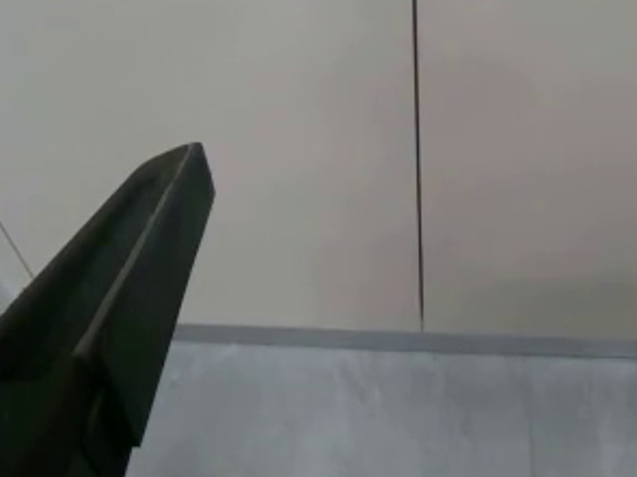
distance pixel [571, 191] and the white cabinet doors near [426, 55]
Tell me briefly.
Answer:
It comes to 7.2 inches.
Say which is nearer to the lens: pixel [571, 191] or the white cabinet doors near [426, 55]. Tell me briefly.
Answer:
The white cabinet doors near [426, 55], by the look of it.
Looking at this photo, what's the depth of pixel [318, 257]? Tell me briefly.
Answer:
27.3 inches.
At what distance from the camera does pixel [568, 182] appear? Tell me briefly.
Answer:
That's 22.4 inches.
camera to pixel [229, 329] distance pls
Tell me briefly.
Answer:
It's about 36.1 inches away.
